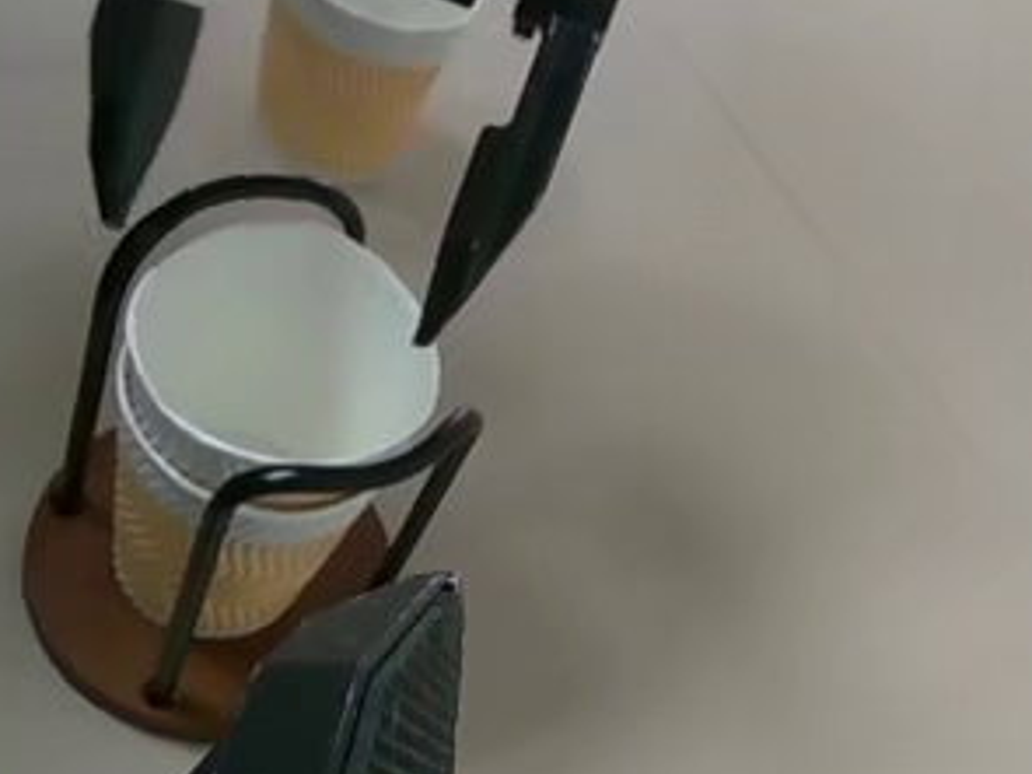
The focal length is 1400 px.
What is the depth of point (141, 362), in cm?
30.1
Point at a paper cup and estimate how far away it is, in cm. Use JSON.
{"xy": [362, 43], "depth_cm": 45.1}
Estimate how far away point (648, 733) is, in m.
0.432
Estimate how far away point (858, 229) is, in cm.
62.4
